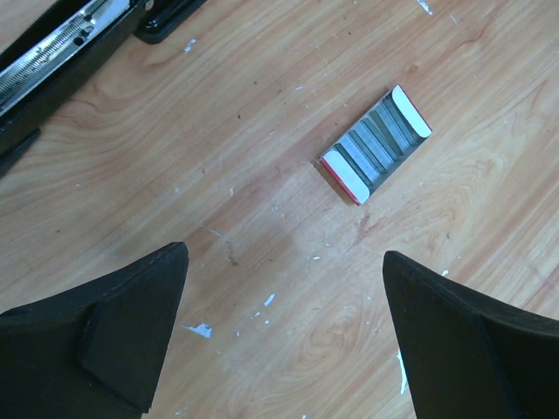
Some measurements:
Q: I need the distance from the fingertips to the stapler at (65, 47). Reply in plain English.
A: The stapler at (65, 47) is located 13.5 cm from the end effector's fingertips.
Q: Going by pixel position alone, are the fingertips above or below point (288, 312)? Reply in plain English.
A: In the shot, the fingertips are above point (288, 312).
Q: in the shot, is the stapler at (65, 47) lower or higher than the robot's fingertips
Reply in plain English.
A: In the shot, the stapler at (65, 47) appears higher than the robot's fingertips.
